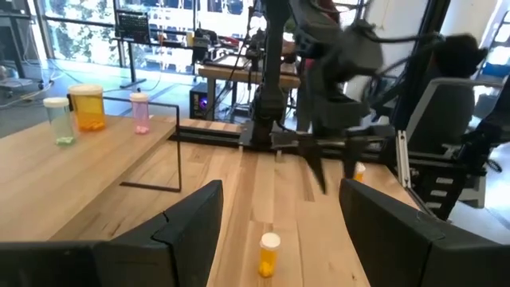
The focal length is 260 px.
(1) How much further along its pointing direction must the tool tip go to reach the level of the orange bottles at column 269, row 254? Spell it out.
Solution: One hundred eighty-two millimetres.
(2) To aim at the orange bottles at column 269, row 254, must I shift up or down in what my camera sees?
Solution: Down.
